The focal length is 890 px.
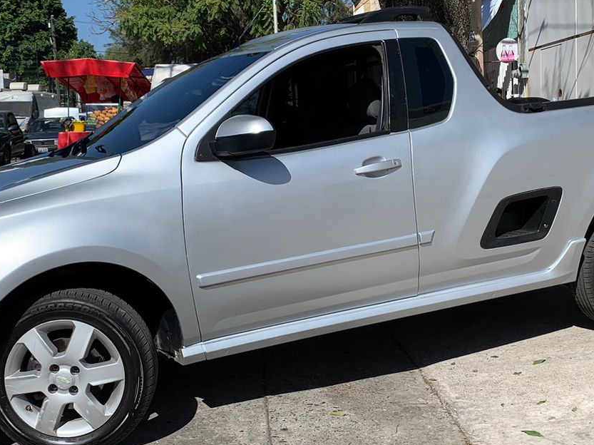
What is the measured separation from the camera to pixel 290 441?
4.07m

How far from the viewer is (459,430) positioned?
413cm

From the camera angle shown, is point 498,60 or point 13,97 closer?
point 498,60

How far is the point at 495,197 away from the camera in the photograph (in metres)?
4.72

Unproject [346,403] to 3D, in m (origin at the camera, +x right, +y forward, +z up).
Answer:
(0.25, 4.52, -0.91)

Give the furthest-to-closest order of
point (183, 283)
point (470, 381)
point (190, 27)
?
point (190, 27) > point (470, 381) > point (183, 283)

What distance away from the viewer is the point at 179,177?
13.2 feet

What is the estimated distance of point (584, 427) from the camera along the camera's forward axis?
404 centimetres

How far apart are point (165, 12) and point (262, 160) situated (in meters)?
34.5

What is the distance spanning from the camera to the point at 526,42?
77.0ft

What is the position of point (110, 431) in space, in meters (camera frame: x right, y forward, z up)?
(-0.80, 3.87, -0.90)

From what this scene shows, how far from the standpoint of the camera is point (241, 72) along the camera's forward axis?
4410 millimetres

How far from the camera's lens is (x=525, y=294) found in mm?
6477

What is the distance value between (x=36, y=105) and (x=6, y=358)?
39.7m

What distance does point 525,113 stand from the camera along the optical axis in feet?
16.1

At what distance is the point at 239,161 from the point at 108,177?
1.99 feet

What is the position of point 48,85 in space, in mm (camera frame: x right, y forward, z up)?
(-19308, 69184, 10607)

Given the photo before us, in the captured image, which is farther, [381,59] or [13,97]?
[13,97]

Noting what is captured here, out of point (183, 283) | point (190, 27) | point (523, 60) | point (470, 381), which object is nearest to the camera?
point (183, 283)

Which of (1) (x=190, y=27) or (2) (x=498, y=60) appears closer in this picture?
(2) (x=498, y=60)

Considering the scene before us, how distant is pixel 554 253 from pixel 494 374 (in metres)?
0.76

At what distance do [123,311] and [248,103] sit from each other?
118cm

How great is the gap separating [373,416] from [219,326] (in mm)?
871
